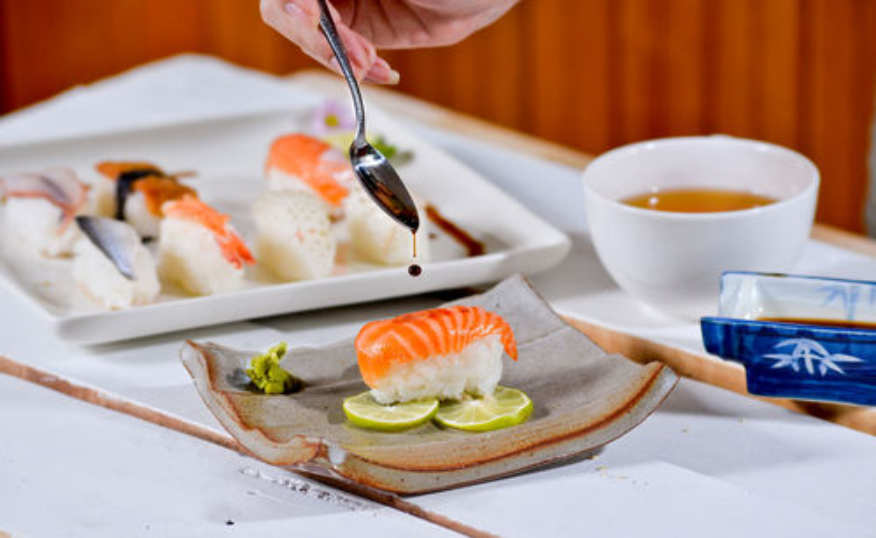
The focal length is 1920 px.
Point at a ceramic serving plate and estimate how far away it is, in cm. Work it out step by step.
Location: (437, 453)
Endpoints: (219, 421), (675, 382)
Span in pixels = sqrt((675 - 219)**2 + (421 - 382)**2) = 458 px
Physical span ~ 17.4 cm
Depth = focal length * physical span / span in pixels = 1920 * 17.4 / 458 = 72.9 cm
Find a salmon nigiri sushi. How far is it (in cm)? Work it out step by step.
Location: (435, 354)
Endpoints: (360, 363), (515, 344)
Span in pixels = sqrt((515 - 360)**2 + (363 - 344)**2) = 156 px
Physical span ~ 6.1 cm
Depth = focal length * physical span / span in pixels = 1920 * 6.1 / 156 = 75.1 cm
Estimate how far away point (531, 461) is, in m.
0.708
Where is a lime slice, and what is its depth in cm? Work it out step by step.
Location: (486, 410)
Endpoints: (435, 417), (531, 405)
Span in pixels = sqrt((531 - 435)**2 + (417 - 405)**2) = 97 px
Physical span ~ 3.7 cm
Depth = focal length * physical span / span in pixels = 1920 * 3.7 / 97 = 73.2 cm
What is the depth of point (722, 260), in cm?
80.2
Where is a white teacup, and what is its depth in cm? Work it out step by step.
Location: (692, 237)
Endpoints: (591, 233), (817, 195)
Span in pixels = sqrt((817 - 591)**2 + (233 - 195)**2) = 229 px
Physical span ~ 9.7 cm
Depth = focal length * physical span / span in pixels = 1920 * 9.7 / 229 = 81.3 cm
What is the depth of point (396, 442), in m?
0.720
